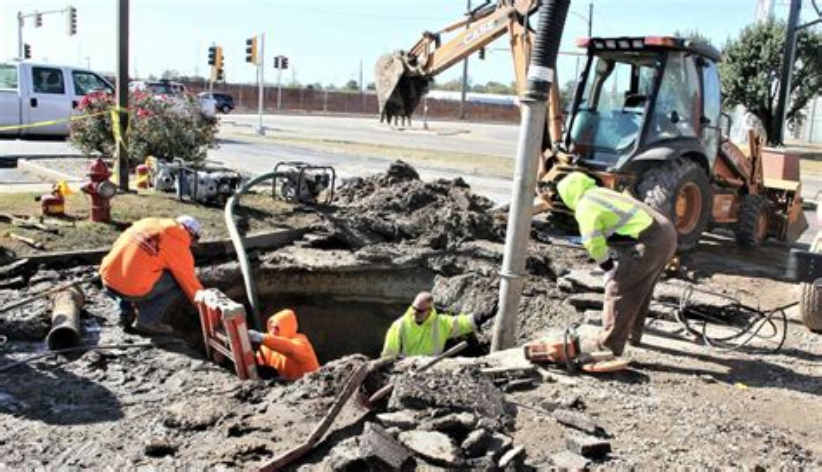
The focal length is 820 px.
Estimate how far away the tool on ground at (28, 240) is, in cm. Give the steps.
Endpoints: (9, 232), (44, 248)
Real size ≈ 39.3 cm
Size in the image = √((44 − 9)² + (248 − 232)²) = 38 px
Distance from the camera = focal length × real size / size in the image = 820 × 39.3 / 38 = 848.1 cm
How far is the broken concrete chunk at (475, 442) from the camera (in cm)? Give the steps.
Endpoints: (487, 429), (466, 456)
Real size ≈ 18.8 cm
Size in the image = √((487 − 466)² + (456 − 429)²) = 34 px
Distance from the camera = focal length × real size / size in the image = 820 × 18.8 / 34 = 453.4 cm
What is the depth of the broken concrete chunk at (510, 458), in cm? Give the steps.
Endpoints: (498, 466), (524, 447)
Real size ≈ 18.4 cm
Size in the image = √((524 − 498)² + (466 − 447)²) = 32 px
Distance from the camera = focal length × real size / size in the image = 820 × 18.4 / 32 = 471.5 cm
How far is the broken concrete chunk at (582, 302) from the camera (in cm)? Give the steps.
Endpoints: (565, 301), (603, 298)
Real size ≈ 38.8 cm
Size in the image = √((603 − 565)² + (301 − 298)²) = 38 px
Distance from the camera = focal length × real size / size in the image = 820 × 38.8 / 38 = 837.3 cm
